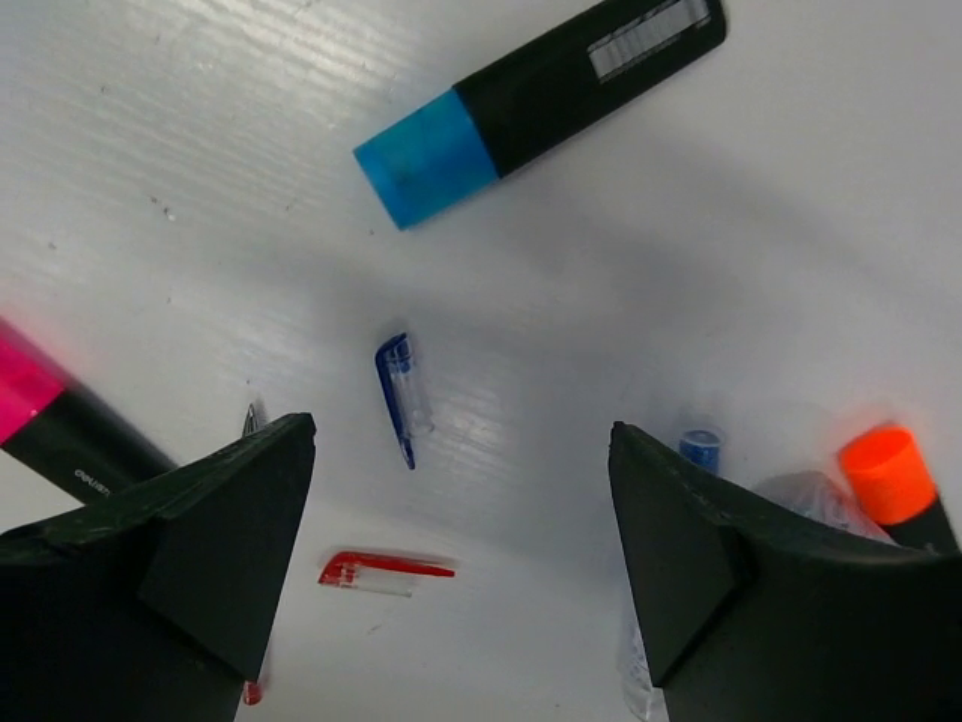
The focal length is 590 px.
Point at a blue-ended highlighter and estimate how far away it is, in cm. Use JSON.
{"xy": [541, 91], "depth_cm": 15.5}
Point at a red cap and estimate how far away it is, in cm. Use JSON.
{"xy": [384, 569], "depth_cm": 23.0}
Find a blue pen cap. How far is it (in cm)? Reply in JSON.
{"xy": [399, 399], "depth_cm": 20.1}
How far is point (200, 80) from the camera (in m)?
0.159
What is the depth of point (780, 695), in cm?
6.8
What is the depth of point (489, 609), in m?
0.243
